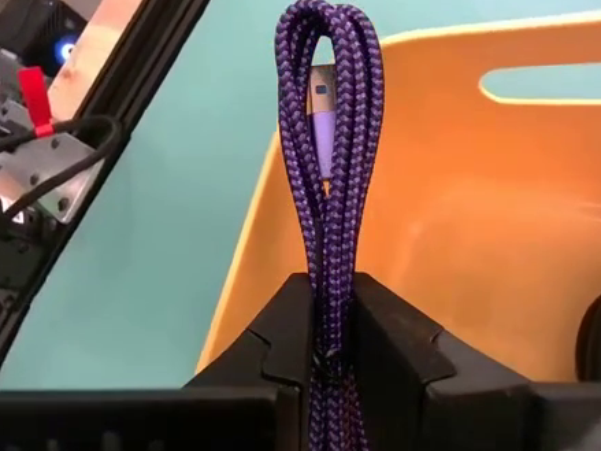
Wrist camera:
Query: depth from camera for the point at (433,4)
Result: I'd estimate 7.3 inches.
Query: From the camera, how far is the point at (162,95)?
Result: I'd estimate 10.3 inches.
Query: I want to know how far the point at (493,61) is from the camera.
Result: The point at (493,61) sits about 4.4 inches away.
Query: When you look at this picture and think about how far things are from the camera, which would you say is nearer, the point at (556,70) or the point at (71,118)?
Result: The point at (556,70) is closer.
